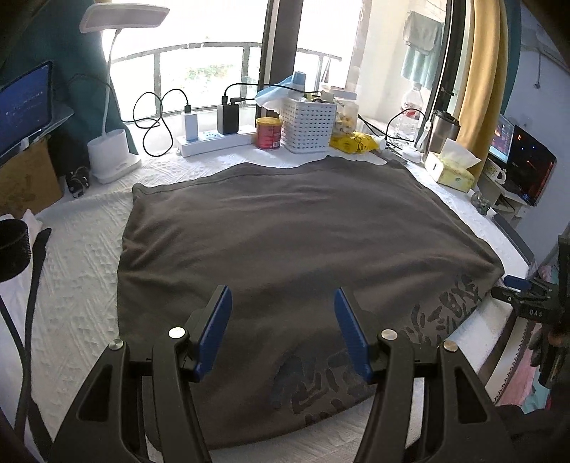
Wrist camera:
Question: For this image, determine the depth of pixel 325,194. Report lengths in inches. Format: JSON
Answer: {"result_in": 13}

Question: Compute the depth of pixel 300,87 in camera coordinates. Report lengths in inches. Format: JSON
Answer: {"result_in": 15}

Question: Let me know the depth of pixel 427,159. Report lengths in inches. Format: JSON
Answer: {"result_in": 18}

